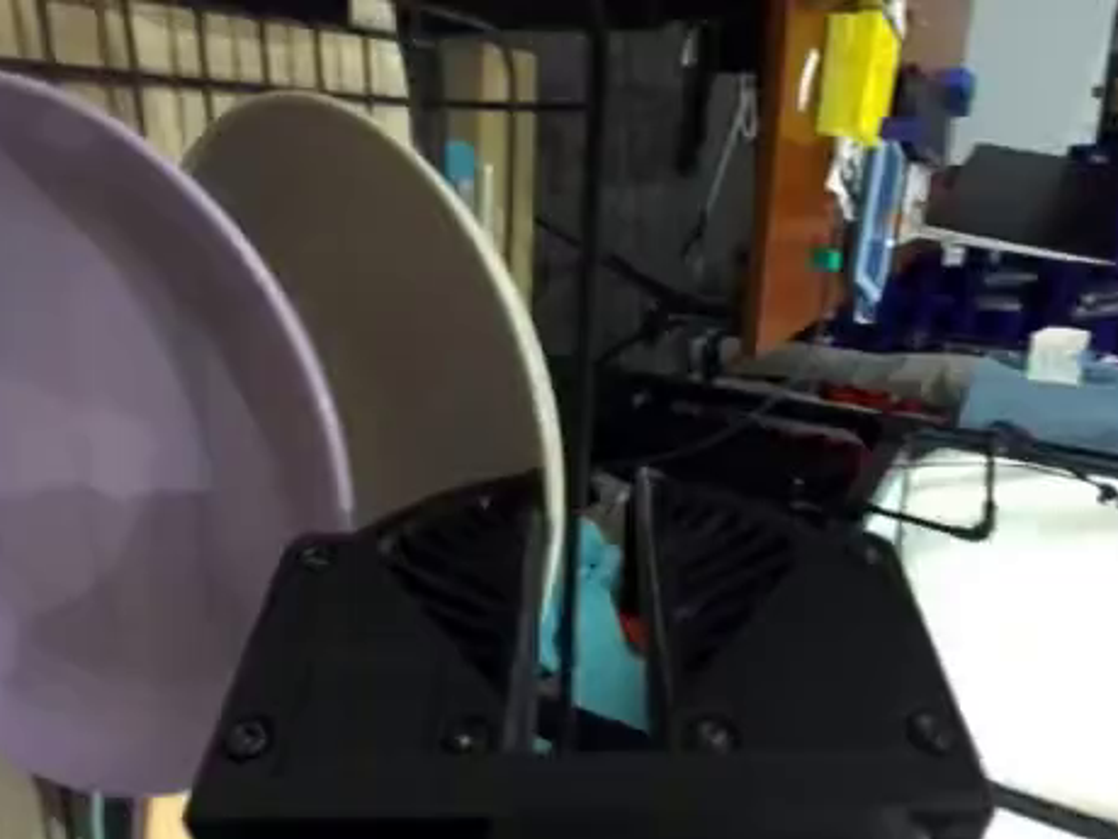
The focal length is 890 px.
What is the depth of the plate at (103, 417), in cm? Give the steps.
Actual size ≈ 16.3 cm
Opposite edges: (30, 82), (179, 789)
Size in pixels = sqrt((179 - 30)^2 + (789 - 82)^2) = 723 px
Distance = focal length * actual size / size in pixels = 890 * 16.3 / 723 = 20.1 cm
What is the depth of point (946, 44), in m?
2.653
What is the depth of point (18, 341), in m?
0.210
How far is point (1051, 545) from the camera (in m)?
2.856
